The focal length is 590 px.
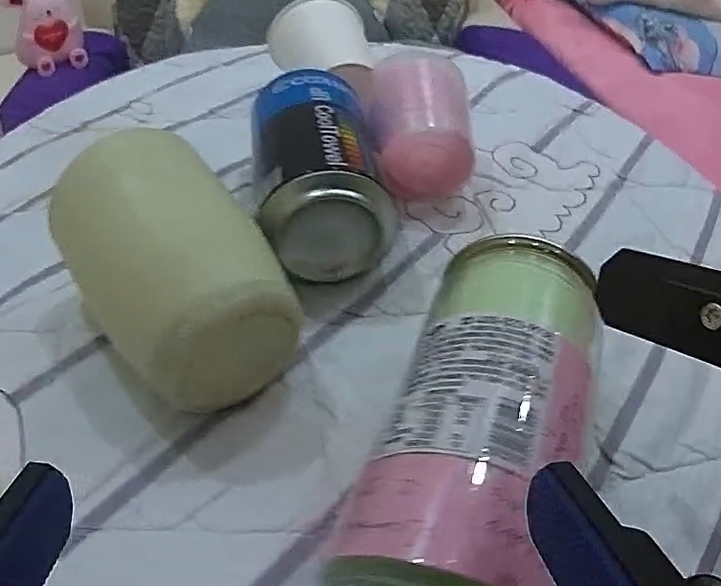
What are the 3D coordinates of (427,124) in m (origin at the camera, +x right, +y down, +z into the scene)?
(0.036, -0.086, 0.296)

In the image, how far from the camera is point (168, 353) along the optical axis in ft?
0.60

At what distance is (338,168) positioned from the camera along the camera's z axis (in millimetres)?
241

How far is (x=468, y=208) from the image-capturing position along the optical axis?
324 mm

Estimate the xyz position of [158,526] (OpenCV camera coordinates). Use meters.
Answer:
(-0.067, 0.079, 0.180)

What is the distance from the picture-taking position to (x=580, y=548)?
9.1 centimetres

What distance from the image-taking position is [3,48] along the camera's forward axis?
3.651 feet

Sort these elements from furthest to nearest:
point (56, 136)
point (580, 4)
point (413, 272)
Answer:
point (580, 4) > point (56, 136) > point (413, 272)

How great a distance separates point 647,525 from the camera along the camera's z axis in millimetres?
189

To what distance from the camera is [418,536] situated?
12.8 cm

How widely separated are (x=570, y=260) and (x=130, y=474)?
17.2 cm

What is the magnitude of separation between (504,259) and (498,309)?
22 mm

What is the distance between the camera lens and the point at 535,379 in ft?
0.52

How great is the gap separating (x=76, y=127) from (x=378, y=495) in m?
0.35

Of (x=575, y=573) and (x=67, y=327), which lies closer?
(x=575, y=573)

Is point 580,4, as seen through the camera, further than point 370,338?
Yes

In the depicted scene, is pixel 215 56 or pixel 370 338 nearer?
pixel 370 338

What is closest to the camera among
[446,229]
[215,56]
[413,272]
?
[413,272]

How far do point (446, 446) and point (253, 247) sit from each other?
10.6 centimetres

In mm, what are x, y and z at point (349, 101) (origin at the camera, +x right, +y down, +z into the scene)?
(-5, -100, 297)

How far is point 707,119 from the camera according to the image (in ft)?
2.59

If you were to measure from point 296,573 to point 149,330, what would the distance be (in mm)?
93

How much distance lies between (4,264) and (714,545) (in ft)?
1.15
